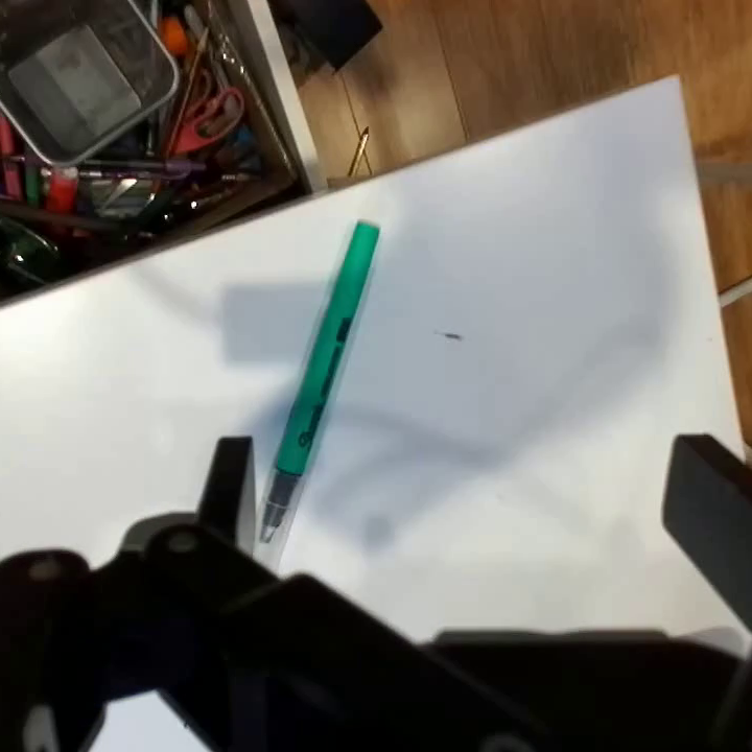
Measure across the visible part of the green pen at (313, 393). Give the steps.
Actual size ≈ 12.4 cm
Opposite edges: (264, 542), (370, 224)
Size in the image = √((370 − 264)² + (542 − 224)²) = 335 px
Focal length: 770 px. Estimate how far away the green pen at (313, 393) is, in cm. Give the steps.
Depth = focal length × actual size ÷ size in the image = 770 × 12.4 ÷ 335 = 28.5 cm
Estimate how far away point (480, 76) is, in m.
0.991
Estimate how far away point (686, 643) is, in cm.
9.7
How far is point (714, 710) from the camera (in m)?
0.082
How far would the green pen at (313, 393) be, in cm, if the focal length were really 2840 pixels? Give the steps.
Depth = focal length × actual size ÷ size in the image = 2840 × 12.4 ÷ 335 = 105.1 cm
